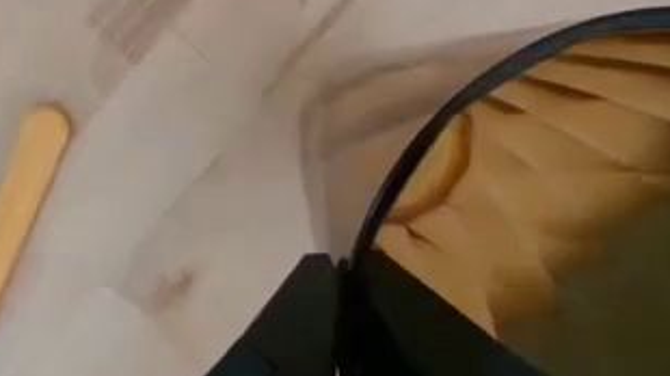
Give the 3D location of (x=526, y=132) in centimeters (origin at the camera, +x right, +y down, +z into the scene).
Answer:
(4.2, -1.2, 16.0)

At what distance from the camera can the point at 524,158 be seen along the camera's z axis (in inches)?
6.33

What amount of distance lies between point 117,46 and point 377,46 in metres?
0.105

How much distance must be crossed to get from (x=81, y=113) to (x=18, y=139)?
0.028 metres

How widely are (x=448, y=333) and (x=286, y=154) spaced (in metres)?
0.214

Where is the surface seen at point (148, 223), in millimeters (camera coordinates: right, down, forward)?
(-78, 15, 287)

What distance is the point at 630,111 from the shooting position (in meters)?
0.148

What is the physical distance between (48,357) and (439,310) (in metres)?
0.252

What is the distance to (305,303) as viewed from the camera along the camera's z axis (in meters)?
0.085

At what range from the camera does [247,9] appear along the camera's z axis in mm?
278

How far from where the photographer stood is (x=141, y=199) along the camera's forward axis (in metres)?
0.285

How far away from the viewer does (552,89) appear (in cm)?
15.3

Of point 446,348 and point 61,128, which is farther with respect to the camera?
point 61,128

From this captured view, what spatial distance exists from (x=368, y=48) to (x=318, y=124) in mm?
37

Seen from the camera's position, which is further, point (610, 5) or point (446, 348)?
point (610, 5)

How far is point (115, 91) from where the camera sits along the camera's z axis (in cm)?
27.8

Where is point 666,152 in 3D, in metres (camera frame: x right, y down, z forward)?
(0.066, -0.007, 0.148)

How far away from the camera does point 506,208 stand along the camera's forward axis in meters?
0.162

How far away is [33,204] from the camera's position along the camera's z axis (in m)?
0.278
